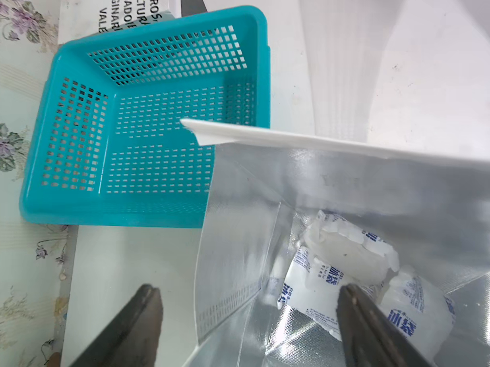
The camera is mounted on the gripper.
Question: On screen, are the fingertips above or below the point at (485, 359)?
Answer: above

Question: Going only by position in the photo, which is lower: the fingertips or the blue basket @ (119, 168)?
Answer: the fingertips

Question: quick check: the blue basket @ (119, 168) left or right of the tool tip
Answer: left

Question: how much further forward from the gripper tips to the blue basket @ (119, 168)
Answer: 337mm

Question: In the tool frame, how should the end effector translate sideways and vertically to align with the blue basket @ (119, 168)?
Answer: left: 229mm; down: 155mm

